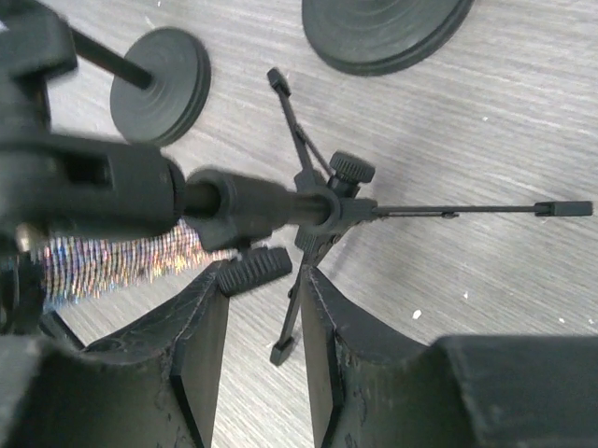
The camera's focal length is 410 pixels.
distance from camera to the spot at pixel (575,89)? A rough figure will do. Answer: 22 cm
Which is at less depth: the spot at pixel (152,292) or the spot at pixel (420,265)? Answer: The spot at pixel (420,265)
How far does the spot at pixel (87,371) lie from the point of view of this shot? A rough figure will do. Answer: 4 cm
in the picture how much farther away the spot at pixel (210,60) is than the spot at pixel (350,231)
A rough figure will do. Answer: 7 cm
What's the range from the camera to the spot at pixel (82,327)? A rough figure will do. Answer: 36 cm
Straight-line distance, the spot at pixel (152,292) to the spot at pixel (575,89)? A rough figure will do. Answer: 32 cm
